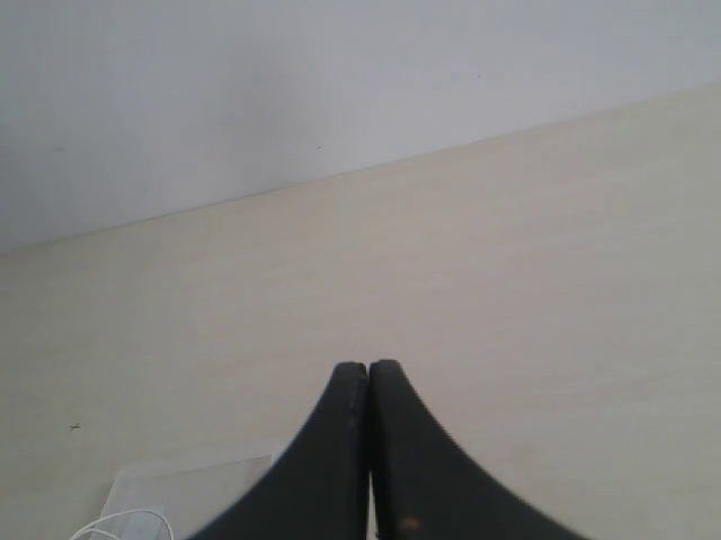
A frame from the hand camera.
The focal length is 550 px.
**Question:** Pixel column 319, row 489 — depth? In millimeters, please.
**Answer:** 71 millimeters

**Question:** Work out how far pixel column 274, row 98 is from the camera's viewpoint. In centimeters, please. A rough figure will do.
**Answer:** 68 centimeters

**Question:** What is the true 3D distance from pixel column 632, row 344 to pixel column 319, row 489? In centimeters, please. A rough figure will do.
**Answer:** 34 centimeters

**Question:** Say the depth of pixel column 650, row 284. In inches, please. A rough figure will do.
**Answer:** 16 inches

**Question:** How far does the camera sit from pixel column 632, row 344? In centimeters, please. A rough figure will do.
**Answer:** 36 centimeters

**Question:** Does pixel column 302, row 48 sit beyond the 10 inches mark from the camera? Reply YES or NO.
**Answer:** YES

